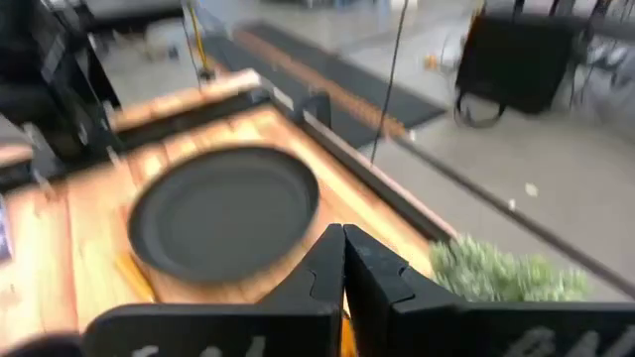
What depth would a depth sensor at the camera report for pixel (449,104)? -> approximately 228.7cm
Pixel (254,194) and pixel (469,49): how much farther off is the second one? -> approximately 155.6cm
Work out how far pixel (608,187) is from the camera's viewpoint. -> approximately 162.4cm
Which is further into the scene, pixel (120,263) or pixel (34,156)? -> pixel (34,156)
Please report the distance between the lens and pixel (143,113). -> approximately 65.5cm
